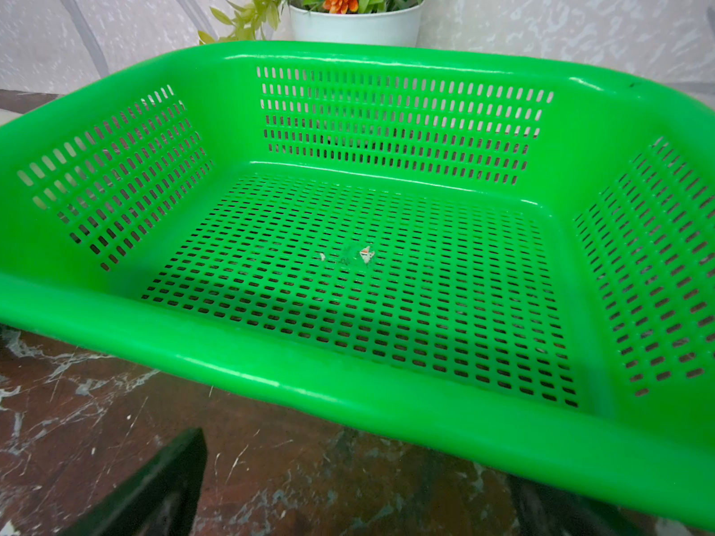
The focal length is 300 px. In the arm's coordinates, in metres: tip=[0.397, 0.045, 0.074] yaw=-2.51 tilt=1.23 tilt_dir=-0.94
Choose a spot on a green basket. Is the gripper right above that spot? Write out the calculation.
Green basket: pixel (468, 253)
Going straight down, the gripper lands at: (352, 442)
Gap right in the picture ≈ 0.089 m
Gap up in the picture ≈ 0.140 m
Picture right, in the arm's axes = (cos(yaw), sin(yaw)) = (cos(-2.51), sin(-2.51)) = (-0.807, -0.590)
Picture up, in the arm's axes = (-sin(yaw), cos(yaw)) = (0.590, -0.807)
Move = gap right * picture right + gap up * picture up = 0.089 * (-0.807, -0.590) + 0.140 * (0.590, -0.807) = (0.011, -0.165) m
New position = tip + move = (0.397, 0.045) + (0.011, -0.165) = (0.408, -0.120) m
Length of the move = sqrt(0.011^2 + (-0.165)^2) = 0.165 m
Lined up (within 0.02 m)? 0.165 >= 0.02, so no
